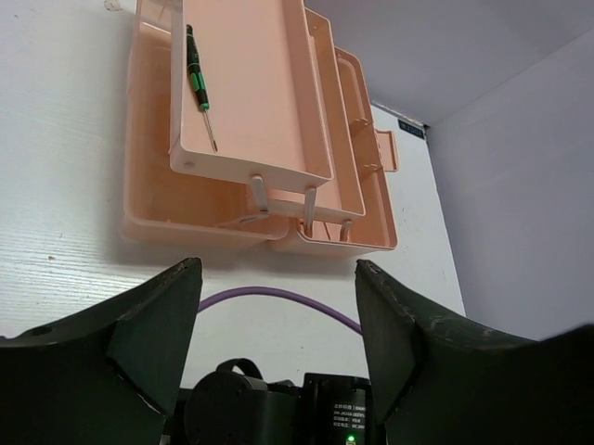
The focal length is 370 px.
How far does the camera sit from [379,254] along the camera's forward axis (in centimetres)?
76.1

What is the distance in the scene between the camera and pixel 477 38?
793 millimetres

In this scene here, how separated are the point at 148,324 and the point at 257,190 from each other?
303 millimetres

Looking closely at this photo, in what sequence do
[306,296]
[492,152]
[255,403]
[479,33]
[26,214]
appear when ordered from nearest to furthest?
1. [255,403]
2. [26,214]
3. [306,296]
4. [479,33]
5. [492,152]

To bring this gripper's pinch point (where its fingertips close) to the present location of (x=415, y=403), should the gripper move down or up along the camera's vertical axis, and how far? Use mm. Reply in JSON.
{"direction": "down", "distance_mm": 21}

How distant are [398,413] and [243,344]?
46.6cm

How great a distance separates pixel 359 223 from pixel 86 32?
54.9 centimetres

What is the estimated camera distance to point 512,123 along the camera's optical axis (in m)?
0.894

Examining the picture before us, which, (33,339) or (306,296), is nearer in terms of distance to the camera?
(33,339)

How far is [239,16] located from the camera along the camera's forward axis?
1.527 feet

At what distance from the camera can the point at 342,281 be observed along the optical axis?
0.677 meters

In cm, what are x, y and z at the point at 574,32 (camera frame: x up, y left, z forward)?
(42.6, -62.8, 79.6)

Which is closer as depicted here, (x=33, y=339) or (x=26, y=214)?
(x=33, y=339)

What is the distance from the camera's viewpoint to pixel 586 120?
2.523 feet

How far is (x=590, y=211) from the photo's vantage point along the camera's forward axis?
73.8cm

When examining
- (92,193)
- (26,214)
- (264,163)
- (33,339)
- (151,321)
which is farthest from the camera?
(92,193)

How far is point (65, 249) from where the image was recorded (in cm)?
44.1

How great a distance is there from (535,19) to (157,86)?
775 mm

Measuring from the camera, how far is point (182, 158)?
0.323 m

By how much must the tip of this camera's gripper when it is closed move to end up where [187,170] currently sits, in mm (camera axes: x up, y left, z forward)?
(69, 90, 191)

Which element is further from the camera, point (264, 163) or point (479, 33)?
point (479, 33)

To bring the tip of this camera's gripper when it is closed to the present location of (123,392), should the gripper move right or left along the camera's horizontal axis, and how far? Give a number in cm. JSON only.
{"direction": "left", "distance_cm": 3.3}

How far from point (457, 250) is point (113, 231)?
832 mm

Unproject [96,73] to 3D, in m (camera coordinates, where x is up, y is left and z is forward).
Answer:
(0.227, 0.288, 0.538)

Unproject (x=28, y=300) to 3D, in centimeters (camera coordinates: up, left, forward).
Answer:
(-8.4, 29.3, 40.3)

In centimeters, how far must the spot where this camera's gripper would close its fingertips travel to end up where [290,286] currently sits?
46.6

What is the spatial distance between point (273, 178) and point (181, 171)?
0.093 m
